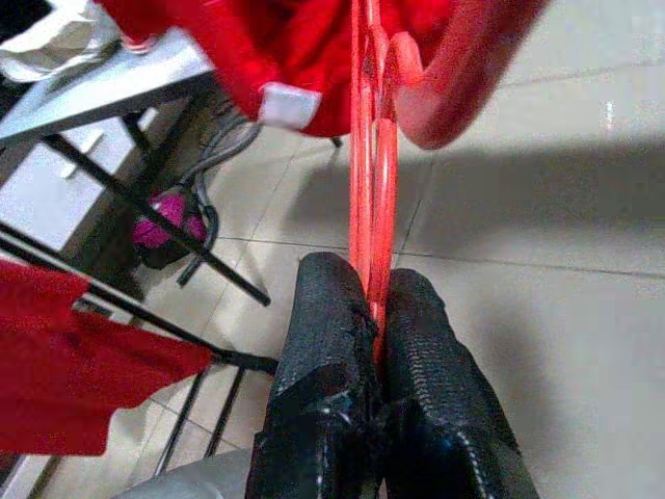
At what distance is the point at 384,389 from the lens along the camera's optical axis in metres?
0.067

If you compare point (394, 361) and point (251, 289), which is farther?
point (251, 289)

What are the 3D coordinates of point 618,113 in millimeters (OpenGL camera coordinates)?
(567, 259, -830)

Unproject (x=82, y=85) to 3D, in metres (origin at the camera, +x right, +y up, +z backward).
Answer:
(-0.335, 0.213, -0.562)

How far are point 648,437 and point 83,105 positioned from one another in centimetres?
85.9

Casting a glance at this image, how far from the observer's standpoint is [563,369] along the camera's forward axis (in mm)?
666

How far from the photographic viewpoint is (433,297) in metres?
0.079

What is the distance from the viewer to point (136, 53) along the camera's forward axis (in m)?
0.465

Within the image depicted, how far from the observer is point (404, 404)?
60mm

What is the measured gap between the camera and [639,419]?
1.934ft

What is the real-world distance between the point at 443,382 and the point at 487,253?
822 mm

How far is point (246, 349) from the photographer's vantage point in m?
1.076

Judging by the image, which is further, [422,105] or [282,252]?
[282,252]

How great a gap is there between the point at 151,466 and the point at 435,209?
3.210 ft

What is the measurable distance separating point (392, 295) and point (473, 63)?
44 mm

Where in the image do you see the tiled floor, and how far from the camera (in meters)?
[540,270], 0.765 meters

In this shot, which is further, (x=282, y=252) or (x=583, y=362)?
(x=282, y=252)

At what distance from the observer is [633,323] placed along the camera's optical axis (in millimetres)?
652

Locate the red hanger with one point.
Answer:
[372, 166]
